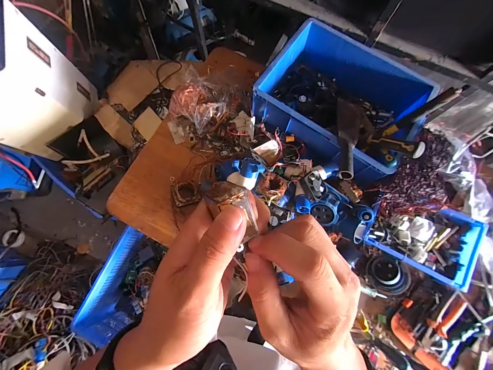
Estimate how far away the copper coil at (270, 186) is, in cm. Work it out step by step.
Endpoints: (260, 178), (284, 193)
Actual span ≈ 8.7 cm
Span in the image = sqrt((284 - 260)^2 + (193 - 178)^2) = 28 px
Focal length ≈ 220 px
Distance from the camera = focal length * actual span / span in the image = 220 * 8.7 / 28 = 68.4 cm
